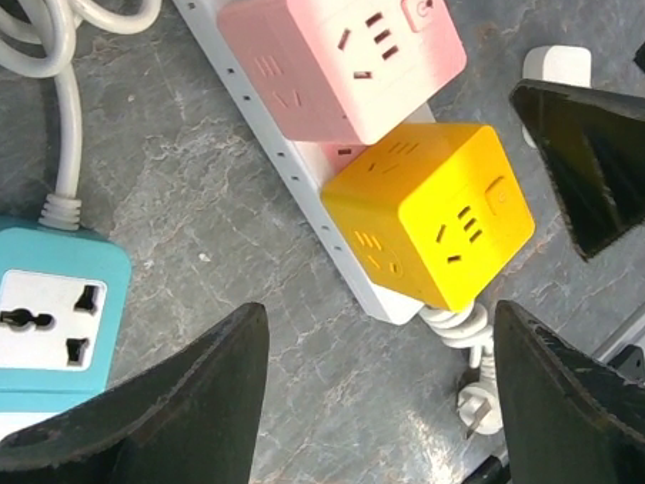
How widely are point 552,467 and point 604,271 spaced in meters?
0.41

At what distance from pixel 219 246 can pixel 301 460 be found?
0.416 feet

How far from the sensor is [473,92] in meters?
0.36

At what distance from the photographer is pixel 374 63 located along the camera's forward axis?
0.695ft

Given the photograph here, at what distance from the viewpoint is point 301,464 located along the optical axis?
1.086 feet

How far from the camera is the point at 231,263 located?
293 millimetres

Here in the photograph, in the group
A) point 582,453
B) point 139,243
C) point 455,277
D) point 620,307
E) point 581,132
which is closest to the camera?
point 582,453

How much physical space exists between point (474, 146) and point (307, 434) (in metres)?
0.18

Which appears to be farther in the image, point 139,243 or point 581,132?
point 139,243

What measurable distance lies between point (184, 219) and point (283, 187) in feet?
0.17

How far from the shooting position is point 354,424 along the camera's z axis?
1.138ft

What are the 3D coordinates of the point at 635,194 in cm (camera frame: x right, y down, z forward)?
(11.3, -1.7, 21.2)

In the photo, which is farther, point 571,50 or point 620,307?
point 620,307

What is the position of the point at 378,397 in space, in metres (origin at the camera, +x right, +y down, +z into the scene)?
(0.033, 0.089, 0.354)

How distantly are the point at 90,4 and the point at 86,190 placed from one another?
7.0 centimetres

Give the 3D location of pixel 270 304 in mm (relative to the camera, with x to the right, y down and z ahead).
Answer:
(-25, 31, 307)

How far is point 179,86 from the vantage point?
268 millimetres

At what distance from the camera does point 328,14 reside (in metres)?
0.20

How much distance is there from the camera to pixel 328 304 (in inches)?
12.82

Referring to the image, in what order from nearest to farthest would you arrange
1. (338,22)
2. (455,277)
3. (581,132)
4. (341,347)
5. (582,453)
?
1. (582,453)
2. (338,22)
3. (581,132)
4. (455,277)
5. (341,347)

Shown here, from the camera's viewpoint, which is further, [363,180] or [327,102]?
[363,180]

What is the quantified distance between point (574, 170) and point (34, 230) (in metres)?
0.20

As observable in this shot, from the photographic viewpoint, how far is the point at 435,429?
1.260ft
